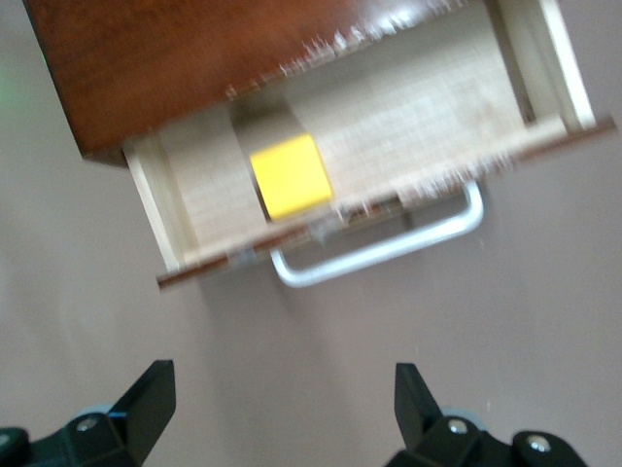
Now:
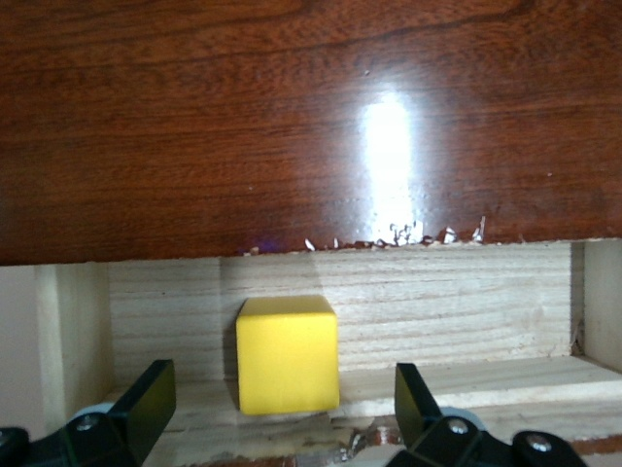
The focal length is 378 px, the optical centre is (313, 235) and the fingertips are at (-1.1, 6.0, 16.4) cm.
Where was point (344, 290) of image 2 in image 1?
[328, 136]
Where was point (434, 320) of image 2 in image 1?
[403, 137]
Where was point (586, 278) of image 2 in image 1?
[519, 64]
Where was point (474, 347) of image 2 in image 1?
[442, 148]
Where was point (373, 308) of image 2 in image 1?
[353, 143]
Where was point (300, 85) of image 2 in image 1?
out of view
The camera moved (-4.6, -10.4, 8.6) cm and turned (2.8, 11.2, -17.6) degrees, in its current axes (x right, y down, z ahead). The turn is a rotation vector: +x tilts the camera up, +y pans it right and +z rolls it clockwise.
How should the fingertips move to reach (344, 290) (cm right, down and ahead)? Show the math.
Match in image 1: (328, 136)
Lens distortion: small
Corrected for the turn = (328, 136) rotated by (-2.8, -11.2, 17.6) degrees = (281, 153)
Parallax in y = 153 - 290 = -137 px
Pixels from centre = 153 - 235 = -82 px
Depth = (focal length × move down - pixels from centre × move ahead) / parallax = (378 × (-10.4) - (-82) × 8.6) / (-137) = (-3931.2 - (-705.2)) / (-137) = -3226 / (-137) = 23.5 cm
Right of the camera = (x - centre x) × depth / focal length = (344 - 313) × 23.5 / 378 = 1.9 cm
Down from the camera = (y - centre y) × depth / focal length = (290 - 235) × 23.5 / 378 = 3.4 cm
From the fingertips = (right, down, depth) - fingertips = (1.9, 3.4, 23.5) - (-1.1, 6.0, 16.4) = (3.0, -2.6, 7.1) cm
Between the fingers? no
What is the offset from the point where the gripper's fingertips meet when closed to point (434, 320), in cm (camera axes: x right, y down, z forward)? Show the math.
Match in image 1: (403, 137)
Lens distortion: small
Corrected for the turn = (403, 137) rotated by (-2.8, -11.2, 17.6) degrees = (349, 178)
Parallax in y = 178 - 320 = -142 px
Pixels from centre = 178 - 235 = -57 px
Depth = (focal length × move down - pixels from centre × move ahead) / parallax = (378 × (-10.4) - (-57) × 8.6) / (-142) = (-3931.2 - (-490.2)) / (-142) = -3441 / (-142) = 24.2 cm
Right of the camera = (x - centre x) × depth / focal length = (434 - 313) × 24.2 / 378 = 7.7 cm
Down from the camera = (y - centre y) × depth / focal length = (320 - 235) × 24.2 / 378 = 5.4 cm
From the fingertips = (right, down, depth) - fingertips = (7.7, 5.4, 24.2) - (-1.1, 6.0, 16.4) = (8.8, -0.6, 7.8) cm
Between the fingers? no
